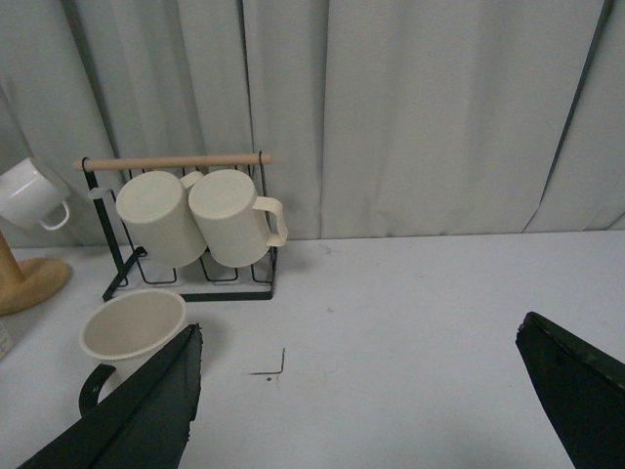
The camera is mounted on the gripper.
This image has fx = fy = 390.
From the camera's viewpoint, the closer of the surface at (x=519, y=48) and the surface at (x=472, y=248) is the surface at (x=519, y=48).
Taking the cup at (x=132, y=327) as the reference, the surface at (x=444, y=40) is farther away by 6.7cm.
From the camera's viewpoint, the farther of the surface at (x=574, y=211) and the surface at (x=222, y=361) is the surface at (x=574, y=211).
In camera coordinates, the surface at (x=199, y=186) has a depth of 44.3cm.
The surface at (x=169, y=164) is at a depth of 49.0cm.
